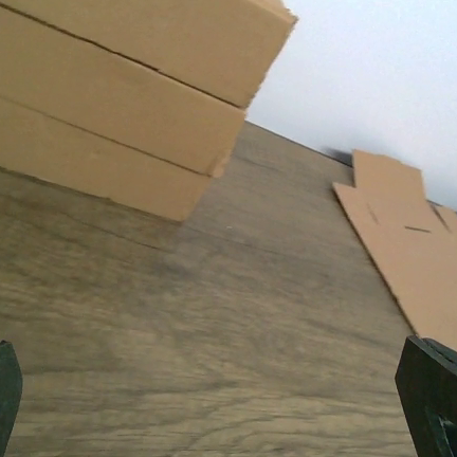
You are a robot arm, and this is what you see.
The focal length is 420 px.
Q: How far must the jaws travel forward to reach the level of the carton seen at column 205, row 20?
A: 18.7 centimetres more.
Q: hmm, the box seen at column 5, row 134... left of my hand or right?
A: Left!
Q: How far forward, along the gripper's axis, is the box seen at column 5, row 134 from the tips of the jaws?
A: About 21.3 centimetres along the axis.
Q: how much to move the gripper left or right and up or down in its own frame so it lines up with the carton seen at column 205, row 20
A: Move the gripper 0.1 centimetres left and 7.3 centimetres up.
